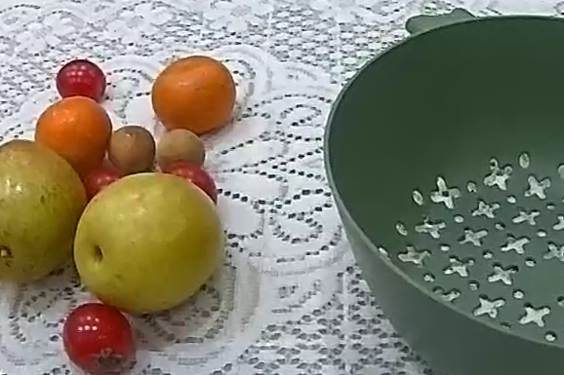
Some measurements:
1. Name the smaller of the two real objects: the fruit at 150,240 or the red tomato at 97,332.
red tomato
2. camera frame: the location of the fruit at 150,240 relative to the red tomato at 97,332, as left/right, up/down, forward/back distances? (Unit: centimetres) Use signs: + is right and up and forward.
[+2.4, +3.8, -0.2]
